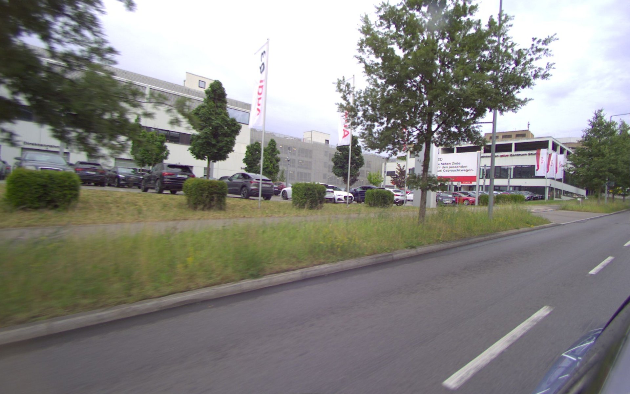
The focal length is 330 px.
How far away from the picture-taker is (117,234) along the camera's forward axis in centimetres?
580

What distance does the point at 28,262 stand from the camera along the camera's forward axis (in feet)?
16.2

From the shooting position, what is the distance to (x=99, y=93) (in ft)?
14.2

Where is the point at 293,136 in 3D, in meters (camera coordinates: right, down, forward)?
(-3.83, -12.52, 74.22)

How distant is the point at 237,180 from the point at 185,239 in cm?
1428

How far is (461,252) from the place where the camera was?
8.55 m

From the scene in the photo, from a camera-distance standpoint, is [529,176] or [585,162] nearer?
[585,162]

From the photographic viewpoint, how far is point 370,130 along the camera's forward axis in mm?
11253

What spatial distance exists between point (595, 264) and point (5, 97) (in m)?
11.3

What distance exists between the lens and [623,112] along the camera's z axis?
3982 cm

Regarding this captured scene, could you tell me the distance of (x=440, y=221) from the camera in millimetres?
11724

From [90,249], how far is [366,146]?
9.20m

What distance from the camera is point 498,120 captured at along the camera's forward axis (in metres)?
15.6

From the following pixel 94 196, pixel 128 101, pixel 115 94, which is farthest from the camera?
pixel 94 196

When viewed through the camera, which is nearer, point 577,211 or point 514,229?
point 514,229

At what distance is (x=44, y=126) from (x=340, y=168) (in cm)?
2353

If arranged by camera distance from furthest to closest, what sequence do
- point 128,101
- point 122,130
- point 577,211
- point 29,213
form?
point 577,211 > point 29,213 > point 122,130 > point 128,101

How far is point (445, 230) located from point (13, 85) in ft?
36.0

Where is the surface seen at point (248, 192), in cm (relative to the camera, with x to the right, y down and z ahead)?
(-370, -4, 1925)

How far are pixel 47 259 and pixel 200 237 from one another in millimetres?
2439

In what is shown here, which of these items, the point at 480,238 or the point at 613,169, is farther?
the point at 613,169

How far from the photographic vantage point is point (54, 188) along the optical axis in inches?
394

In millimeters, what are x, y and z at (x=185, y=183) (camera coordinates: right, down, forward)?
(-5265, -396, 13652)
